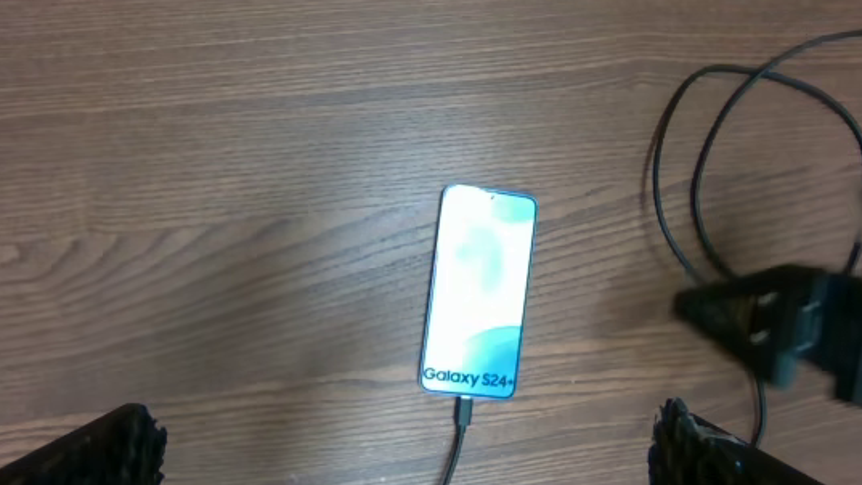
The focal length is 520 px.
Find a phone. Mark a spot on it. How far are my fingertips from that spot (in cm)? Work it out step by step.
Where the fingertips would meet: pixel (407, 434), depth ≈ 9.5 cm
Phone: pixel (487, 217), depth ≈ 40.2 cm
Forward = object depth - fingertip depth = 40.2 - 9.5 = 30.7 cm
Right of the fingertips ≈ 5.8 cm
Down from the fingertips ≈ -5.8 cm
Distance = √(forward² + right² + down²) = √(30.7² + 5.8² + (-5.8)²) = 31.8 cm
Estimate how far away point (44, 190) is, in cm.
36.6
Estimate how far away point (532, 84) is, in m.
0.420
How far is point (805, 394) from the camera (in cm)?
44.9
